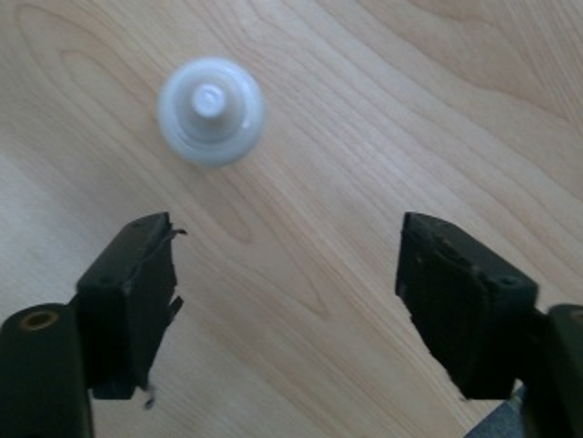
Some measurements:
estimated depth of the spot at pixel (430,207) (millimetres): 178
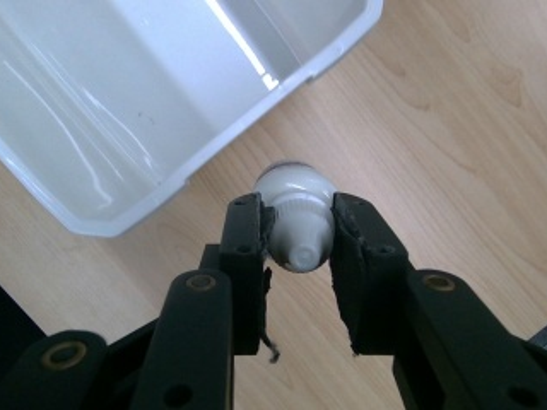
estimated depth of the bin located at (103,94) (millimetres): 273
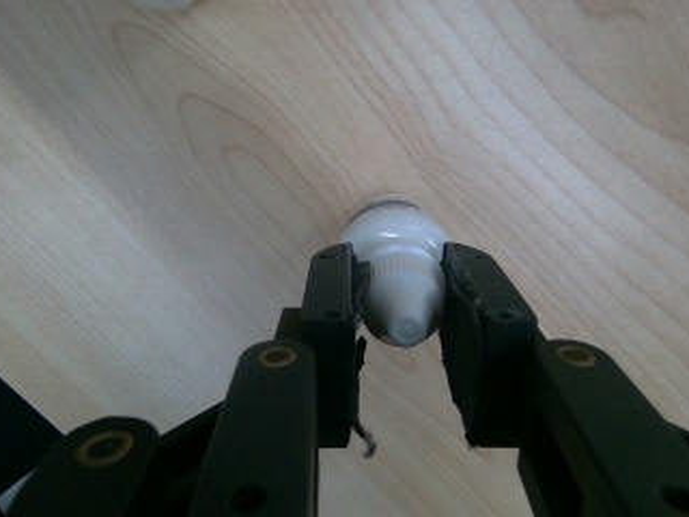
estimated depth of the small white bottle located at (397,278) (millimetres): 97
